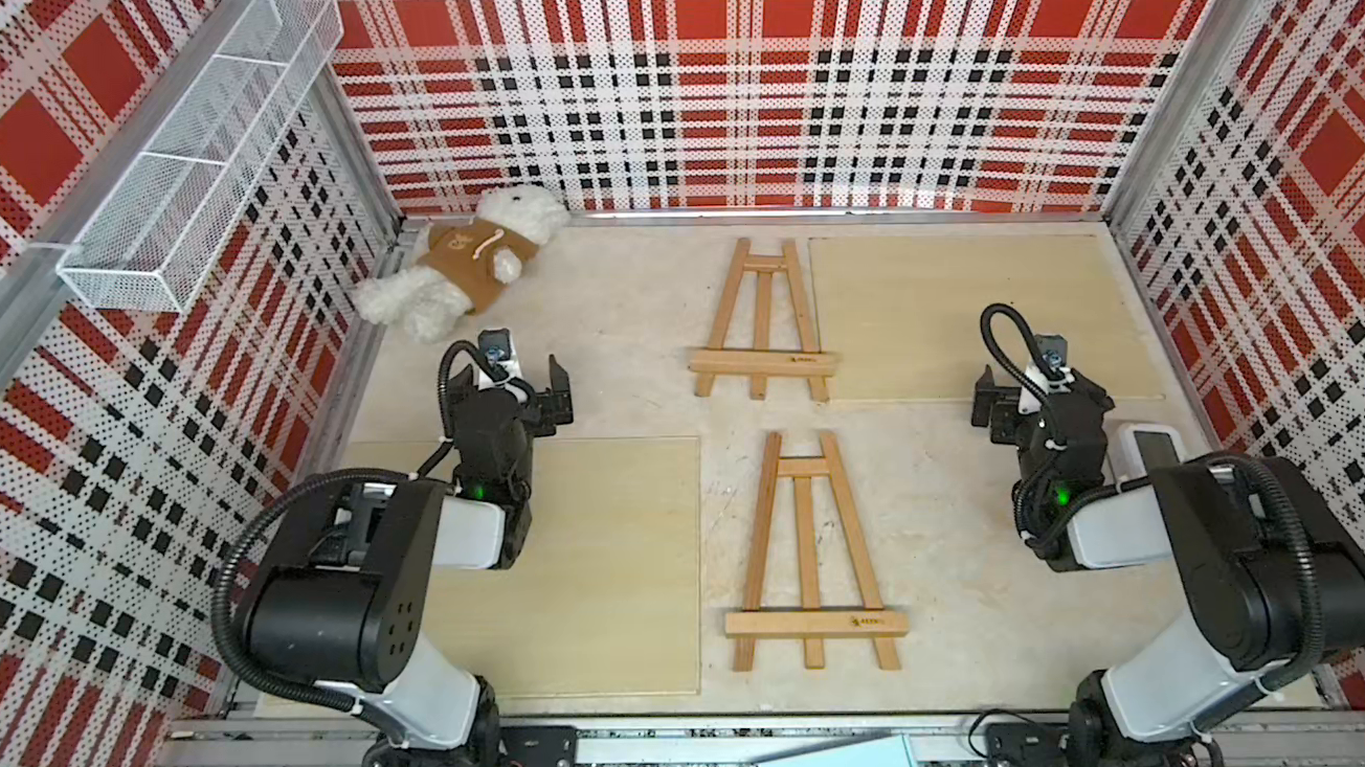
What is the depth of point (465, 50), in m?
1.04
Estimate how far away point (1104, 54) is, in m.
1.06
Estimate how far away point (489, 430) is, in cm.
71.1
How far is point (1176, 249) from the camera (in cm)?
113.5
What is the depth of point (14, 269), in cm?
60.7
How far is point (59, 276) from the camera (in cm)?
61.6
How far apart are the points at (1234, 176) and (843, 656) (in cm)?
78.6
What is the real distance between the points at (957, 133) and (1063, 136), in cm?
16.0
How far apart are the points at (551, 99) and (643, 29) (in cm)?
18.3
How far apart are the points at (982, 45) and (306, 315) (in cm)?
99.7
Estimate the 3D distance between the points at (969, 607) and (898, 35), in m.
0.72
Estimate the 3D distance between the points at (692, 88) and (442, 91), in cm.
35.8
